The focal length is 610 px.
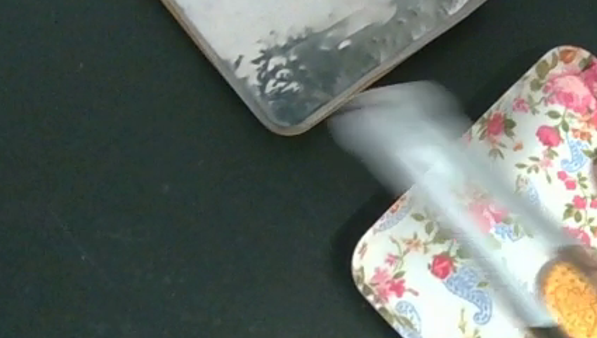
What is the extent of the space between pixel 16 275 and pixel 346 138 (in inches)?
7.41

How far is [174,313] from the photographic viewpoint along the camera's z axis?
0.325m

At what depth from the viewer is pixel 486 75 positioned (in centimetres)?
37.7

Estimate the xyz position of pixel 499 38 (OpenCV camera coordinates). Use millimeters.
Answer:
(130, -85, 385)

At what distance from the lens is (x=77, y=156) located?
34.8 centimetres

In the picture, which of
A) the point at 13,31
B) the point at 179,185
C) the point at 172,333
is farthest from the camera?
the point at 13,31

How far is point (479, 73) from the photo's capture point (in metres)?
0.377

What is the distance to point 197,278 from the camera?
331 millimetres

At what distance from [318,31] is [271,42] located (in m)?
0.029

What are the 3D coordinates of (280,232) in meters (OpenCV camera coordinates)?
(-0.009, 0.035, 0.340)

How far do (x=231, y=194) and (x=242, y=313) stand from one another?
0.065m

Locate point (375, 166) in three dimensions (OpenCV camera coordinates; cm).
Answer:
(4.6, -0.2, 35.5)

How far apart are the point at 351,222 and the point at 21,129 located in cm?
18.7

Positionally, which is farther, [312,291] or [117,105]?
[117,105]

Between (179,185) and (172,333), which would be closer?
(172,333)

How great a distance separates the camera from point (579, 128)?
366 millimetres

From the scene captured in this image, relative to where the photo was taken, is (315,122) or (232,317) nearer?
(232,317)

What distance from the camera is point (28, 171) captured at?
0.344 metres

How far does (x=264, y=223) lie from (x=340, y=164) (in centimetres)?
5.5

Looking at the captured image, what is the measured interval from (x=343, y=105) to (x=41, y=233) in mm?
177

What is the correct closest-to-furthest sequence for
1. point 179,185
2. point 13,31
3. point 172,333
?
point 172,333, point 179,185, point 13,31

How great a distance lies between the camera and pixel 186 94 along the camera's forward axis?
36.3 centimetres

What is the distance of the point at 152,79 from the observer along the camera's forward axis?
0.364 m
